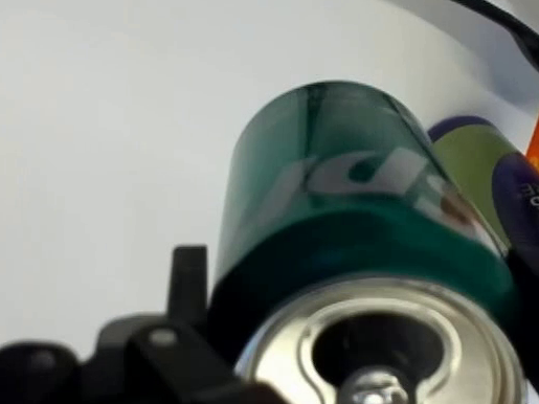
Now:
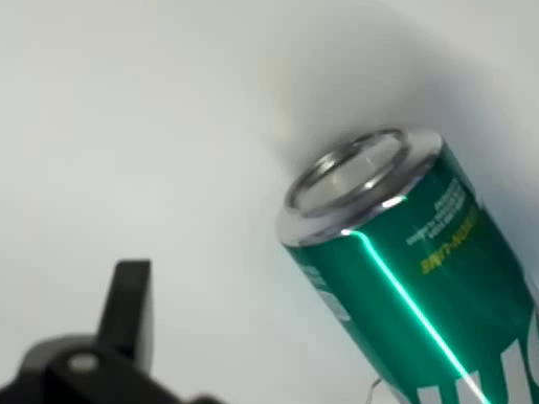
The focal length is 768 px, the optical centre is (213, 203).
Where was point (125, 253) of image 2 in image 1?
[102, 206]
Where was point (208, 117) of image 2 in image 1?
[167, 108]
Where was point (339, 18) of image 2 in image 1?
[261, 41]
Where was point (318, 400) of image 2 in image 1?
hidden
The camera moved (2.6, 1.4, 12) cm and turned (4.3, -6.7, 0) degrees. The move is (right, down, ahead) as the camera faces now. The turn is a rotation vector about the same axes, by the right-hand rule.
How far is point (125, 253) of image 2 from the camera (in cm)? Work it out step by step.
Match in image 1: (102, 206)
Lens distortion: small
With the camera's turn undone = (102, 206) rotated by (-4.3, 6.7, 0) degrees = (192, 264)
Parallax in x = 192 − 125 = 67 px
Pixels from centre = 192 − 213 = -21 px
Depth = (focal length × move right − pixels from centre × move ahead) ÷ parallax = (768 × 2.6 − (-21) × 12) ÷ 67 = (1996.8 − (-252)) ÷ 67 = 2248.8 ÷ 67 = 33.6 cm
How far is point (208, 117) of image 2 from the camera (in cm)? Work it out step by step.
Match in image 1: (167, 108)
Lens distortion: small
With the camera's turn undone = (167, 108) rotated by (-4.3, 6.7, 0) degrees = (257, 166)
Parallax in x = 257 − 208 = 49 px
Pixels from centre = 257 − 213 = 44 px
Depth = (focal length × move right − pixels from centre × move ahead) ÷ parallax = (768 × 2.6 − 44 × 12) ÷ 49 = (1996.8 − 528) ÷ 49 = 1468.8 ÷ 49 = 30.0 cm
